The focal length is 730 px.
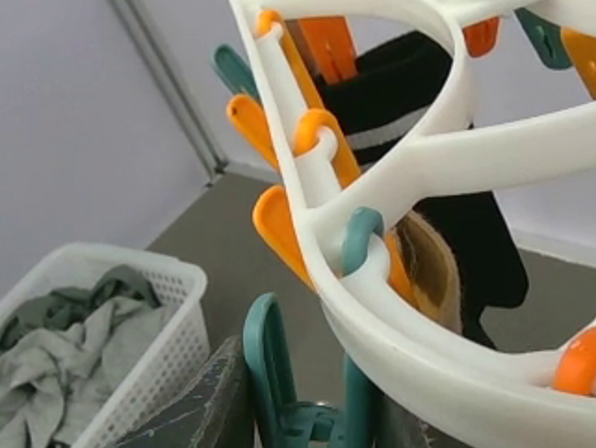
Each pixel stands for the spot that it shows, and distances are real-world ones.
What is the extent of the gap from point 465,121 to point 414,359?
64 millimetres

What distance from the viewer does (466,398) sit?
8.5cm

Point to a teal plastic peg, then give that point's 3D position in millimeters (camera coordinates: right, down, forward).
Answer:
(285,419), at (-2, 27, 99)

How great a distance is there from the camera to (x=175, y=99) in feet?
3.498

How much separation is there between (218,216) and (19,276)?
0.271 metres

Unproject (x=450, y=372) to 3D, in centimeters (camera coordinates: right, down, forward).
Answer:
(1.8, 1.8, 8.6)

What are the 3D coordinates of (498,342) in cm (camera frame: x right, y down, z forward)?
(18.9, 11.2, 67.3)

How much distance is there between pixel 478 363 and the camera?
3.40 inches

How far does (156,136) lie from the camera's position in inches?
42.36

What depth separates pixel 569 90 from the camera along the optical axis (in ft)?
2.011

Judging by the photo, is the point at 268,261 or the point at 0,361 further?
the point at 268,261

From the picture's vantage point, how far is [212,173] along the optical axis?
3.742 ft

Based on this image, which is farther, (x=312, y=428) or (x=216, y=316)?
(x=216, y=316)

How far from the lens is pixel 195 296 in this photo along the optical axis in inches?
28.58

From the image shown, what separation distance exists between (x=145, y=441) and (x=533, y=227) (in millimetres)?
725

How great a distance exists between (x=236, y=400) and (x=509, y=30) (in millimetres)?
573

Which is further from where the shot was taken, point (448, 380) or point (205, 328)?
point (205, 328)

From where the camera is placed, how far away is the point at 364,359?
0.329 feet
